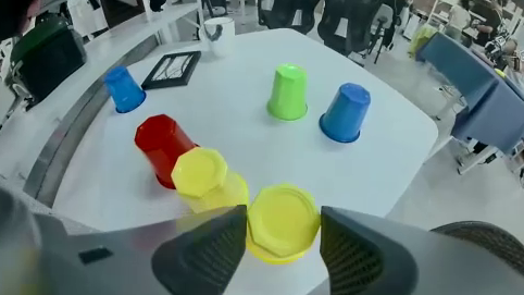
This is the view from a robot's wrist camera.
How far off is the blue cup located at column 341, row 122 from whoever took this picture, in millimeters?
236 mm

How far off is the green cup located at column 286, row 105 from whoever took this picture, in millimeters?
260 mm

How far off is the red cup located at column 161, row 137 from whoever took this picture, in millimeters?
145 mm

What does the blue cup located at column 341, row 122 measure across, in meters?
0.053 m

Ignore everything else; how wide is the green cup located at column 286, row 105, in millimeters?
51 mm

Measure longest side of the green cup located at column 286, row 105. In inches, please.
3.5 in

